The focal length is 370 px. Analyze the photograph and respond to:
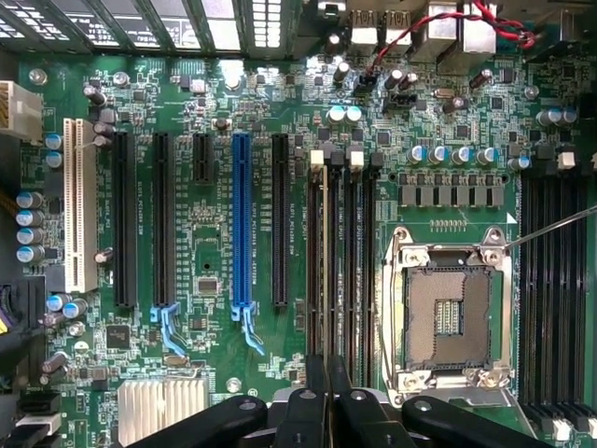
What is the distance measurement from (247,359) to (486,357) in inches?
5.41

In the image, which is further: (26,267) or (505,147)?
(505,147)

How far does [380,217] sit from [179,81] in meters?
0.132

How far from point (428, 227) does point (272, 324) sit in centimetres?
10.4

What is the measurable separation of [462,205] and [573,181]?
2.60 inches

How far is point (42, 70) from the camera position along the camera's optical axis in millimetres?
190

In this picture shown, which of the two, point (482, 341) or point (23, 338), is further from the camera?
point (482, 341)

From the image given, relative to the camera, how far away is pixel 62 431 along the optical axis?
196 mm

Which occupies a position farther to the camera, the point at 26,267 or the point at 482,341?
the point at 482,341

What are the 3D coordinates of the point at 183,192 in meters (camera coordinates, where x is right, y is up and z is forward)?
(-0.062, 0.019, 0.199)

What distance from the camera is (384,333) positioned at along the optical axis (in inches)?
8.14

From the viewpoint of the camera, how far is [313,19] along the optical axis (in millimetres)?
188

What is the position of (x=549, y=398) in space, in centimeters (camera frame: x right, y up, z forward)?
(14.8, -9.9, 21.2)

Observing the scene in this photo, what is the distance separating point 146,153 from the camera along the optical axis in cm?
19.6

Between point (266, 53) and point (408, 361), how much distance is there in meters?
0.187

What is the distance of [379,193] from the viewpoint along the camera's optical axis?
0.679ft

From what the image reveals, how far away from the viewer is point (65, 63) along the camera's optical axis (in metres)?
0.192

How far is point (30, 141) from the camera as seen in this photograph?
0.187 metres

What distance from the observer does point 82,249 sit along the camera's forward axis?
7.13 inches

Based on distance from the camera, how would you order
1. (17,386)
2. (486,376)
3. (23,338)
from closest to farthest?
(23,338), (17,386), (486,376)

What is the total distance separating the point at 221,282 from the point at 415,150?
0.128 m

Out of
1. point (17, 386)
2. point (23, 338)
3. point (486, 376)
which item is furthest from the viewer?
point (486, 376)

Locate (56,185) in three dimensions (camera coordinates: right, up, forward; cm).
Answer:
(-12.6, 2.2, 19.0)
